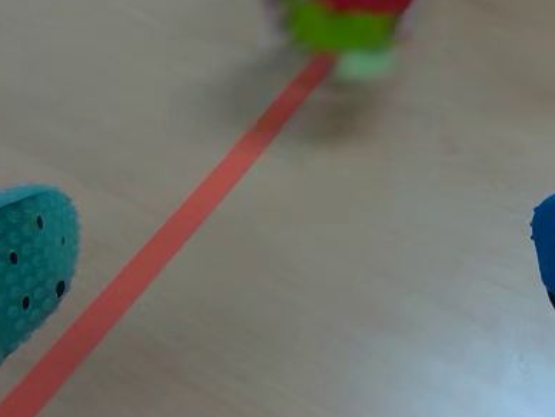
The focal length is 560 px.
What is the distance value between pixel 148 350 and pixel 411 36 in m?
0.32

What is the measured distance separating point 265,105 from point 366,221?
12.7 cm

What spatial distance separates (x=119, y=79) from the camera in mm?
448

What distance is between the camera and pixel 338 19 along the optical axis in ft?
1.13

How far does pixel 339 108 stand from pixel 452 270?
154 mm

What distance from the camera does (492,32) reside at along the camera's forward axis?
1.513 feet

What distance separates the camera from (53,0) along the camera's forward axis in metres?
0.52

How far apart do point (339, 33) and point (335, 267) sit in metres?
0.15

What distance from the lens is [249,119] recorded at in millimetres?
413

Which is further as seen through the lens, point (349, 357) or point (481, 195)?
point (481, 195)

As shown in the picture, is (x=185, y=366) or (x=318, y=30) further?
(x=318, y=30)

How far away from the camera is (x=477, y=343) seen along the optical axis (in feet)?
0.97

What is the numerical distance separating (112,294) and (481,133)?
0.27 meters

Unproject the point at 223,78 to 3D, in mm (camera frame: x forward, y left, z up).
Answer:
(441, 41, 101)

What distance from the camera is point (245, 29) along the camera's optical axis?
0.48 meters

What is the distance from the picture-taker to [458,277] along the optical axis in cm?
32.2

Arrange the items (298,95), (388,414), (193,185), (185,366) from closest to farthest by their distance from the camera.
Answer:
1. (388,414)
2. (185,366)
3. (193,185)
4. (298,95)

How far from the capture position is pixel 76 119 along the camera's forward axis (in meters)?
0.42

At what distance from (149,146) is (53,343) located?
0.15 meters

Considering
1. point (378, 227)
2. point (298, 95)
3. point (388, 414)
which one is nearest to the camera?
point (388, 414)

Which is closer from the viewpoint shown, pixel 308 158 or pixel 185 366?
pixel 185 366

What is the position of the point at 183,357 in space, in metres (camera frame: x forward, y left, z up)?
(0.307, 0.049, -0.079)

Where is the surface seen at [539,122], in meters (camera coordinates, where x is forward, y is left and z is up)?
(0.393, -0.195, 0.064)
